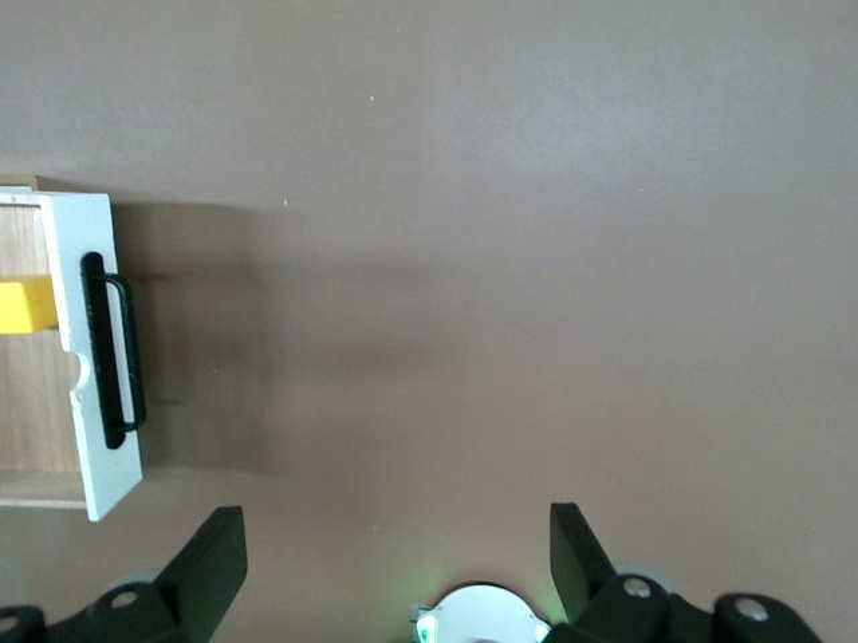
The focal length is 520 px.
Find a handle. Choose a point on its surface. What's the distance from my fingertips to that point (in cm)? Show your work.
Where the fingertips would meet: pixel (398, 512), depth ≈ 16.4 cm
Handle: pixel (97, 280), depth ≈ 49.4 cm
Forward = object depth − fingertip depth = 49.4 − 16.4 = 33.0 cm
Right of the fingertips ≈ -31.1 cm
Down from the fingertips ≈ -10.1 cm
Total distance = √(forward² + right² + down²) = √(33.0² + (-31.1)² + (-10.1)²) = 46.5 cm
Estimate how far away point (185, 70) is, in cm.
58.3
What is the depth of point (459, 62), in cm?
55.1
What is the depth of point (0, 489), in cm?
58.2
